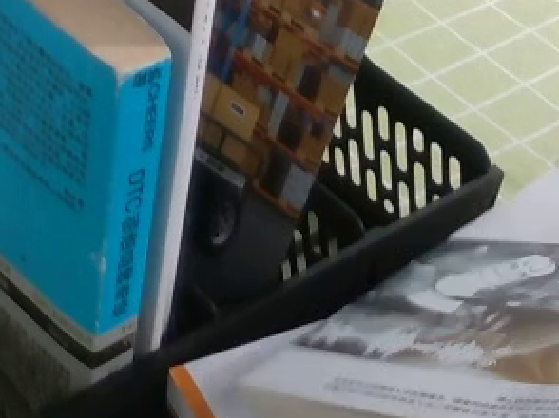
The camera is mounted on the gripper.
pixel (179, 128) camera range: 38.0 centimetres
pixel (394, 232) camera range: 49.8 centimetres
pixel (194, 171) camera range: 50.8 centimetres
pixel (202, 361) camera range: 44.3 centimetres
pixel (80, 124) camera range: 36.1 centimetres
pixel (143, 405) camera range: 43.9 centimetres
